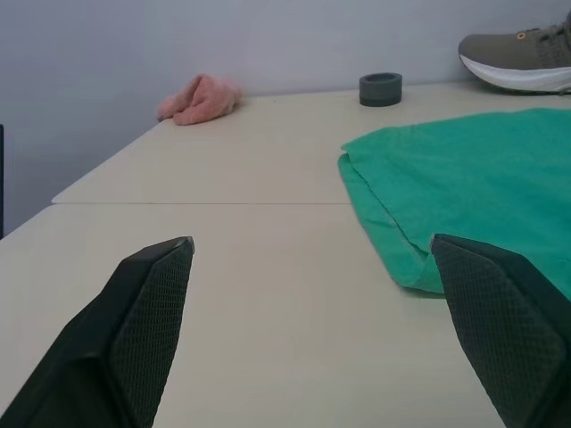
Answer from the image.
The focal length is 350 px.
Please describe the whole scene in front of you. I see a pale table against a plain grey wall, with my two dark gripper fingers in the foreground. A green fabric item lies on the right side, and a crumpled pink cloth sits at the far left. Along the back there is also a dark round object and, at the right edge, a brownish-grey shoe with a white sole.
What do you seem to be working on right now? I seem to be getting ready to pick up or fold the green fabric item lying on the table.
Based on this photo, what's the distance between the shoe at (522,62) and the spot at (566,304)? 55.7 centimetres.
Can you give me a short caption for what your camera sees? A robot gripper's open fingers over a pale tabletop with a green cloth item, a pink cloth, a dark round object and a shoe.
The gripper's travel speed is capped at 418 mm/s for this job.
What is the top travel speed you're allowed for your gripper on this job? My gripper's travel speed is capped at 418 mm/s.
